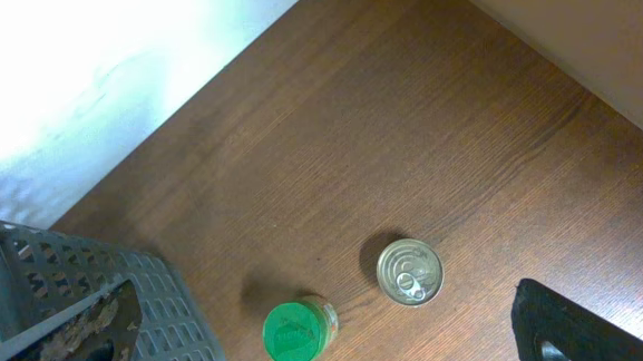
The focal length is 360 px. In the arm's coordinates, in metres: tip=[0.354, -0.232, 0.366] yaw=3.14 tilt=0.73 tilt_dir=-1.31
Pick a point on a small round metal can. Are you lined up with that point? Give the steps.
Small round metal can: pixel (410, 267)
Where the gripper would land, going straight down: (398, 273)
Error right in the image ≈ 0.014 m
Error up in the image ≈ 0.006 m
Image right, in the arm's axes = (cos(yaw), sin(yaw)) = (cos(3.14), sin(3.14)) = (-1.000, 0.002)
Image up, in the arm's axes = (-sin(yaw), cos(yaw)) = (-0.002, -1.000)
Move = error right × image right + error up × image up = 0.014 × (-1.000, 0.002) + 0.006 × (-0.002, -1.000) = (-0.014, -0.006) m
Target = tip + move = (0.354, -0.232) + (-0.014, -0.006) = (0.340, -0.238) m
Distance to move = √((-0.014)² + (-0.006)²) = 0.015 m
Lined up (within 0.02 m)? 0.015 < 0.02, so yes
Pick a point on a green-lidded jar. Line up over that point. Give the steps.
Green-lidded jar: pixel (301, 328)
Where the gripper would land, going straight down: (398, 273)
Error right in the image ≈ -0.100 m
Error up in the image ≈ -0.055 m
Image right, in the arm's axes = (cos(yaw), sin(yaw)) = (cos(3.14), sin(3.14)) = (-1.000, 0.002)
Image up, in the arm's axes = (-sin(yaw), cos(yaw)) = (-0.002, -1.000)
Move = error right × image right + error up × image up = -0.100 × (-1.000, 0.002) + (-0.055) × (-0.002, -1.000) = (0.100, 0.055) m
Target = tip + move = (0.354, -0.232) + (0.100, 0.055) = (0.454, -0.177) m
Distance to move = √(0.100² + 0.055²) = 0.114 m
Lined up before the move (within 0.02 m)? 0.114 ≥ 0.02, so no
